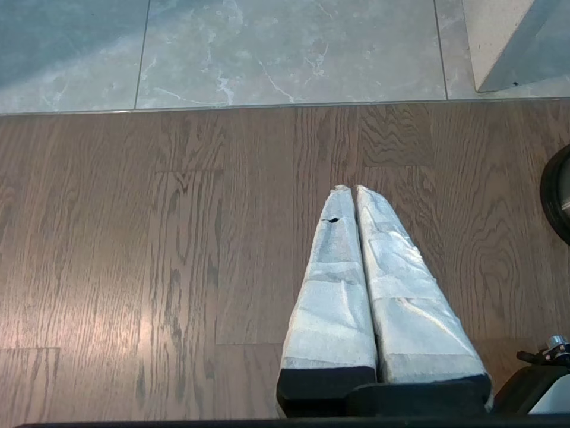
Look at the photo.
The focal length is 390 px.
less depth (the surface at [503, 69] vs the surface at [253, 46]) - the surface at [503, 69]
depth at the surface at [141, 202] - 71.6 cm
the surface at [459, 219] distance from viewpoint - 64.9 cm
